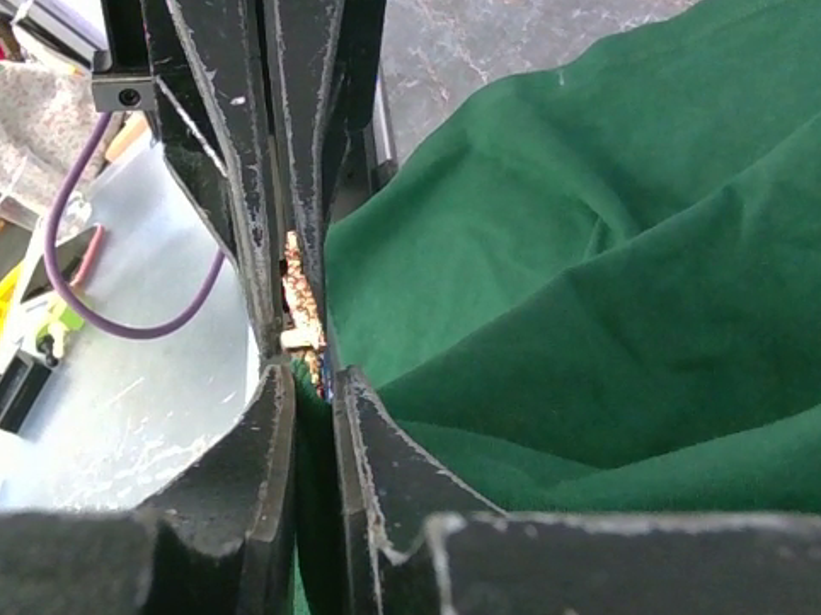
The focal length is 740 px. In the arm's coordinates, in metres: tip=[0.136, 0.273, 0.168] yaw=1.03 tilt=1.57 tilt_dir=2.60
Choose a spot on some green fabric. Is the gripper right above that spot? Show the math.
Green fabric: at (694, 268)
Spot straight below the gripper: (642, 571)
Error right in the image ~ 0.052 m
Error up in the image ~ 0.087 m
Image right, in the arm's axes = (cos(yaw), sin(yaw)) = (cos(1.03), sin(1.03)) = (0.515, 0.857)
Image up, in the arm's axes = (-sin(yaw), cos(yaw)) = (-0.857, 0.515)
Move = error right * image right + error up * image up = 0.052 * (0.515, 0.857) + 0.087 * (-0.857, 0.515) = (-0.048, 0.089) m
Goal = tip + move = (0.136, 0.273) + (-0.048, 0.089) = (0.088, 0.362) m
Length of the move = sqrt((-0.048)**2 + 0.089**2) = 0.101 m
Lined up (within 0.02 m)? 0.101 >= 0.02, so no
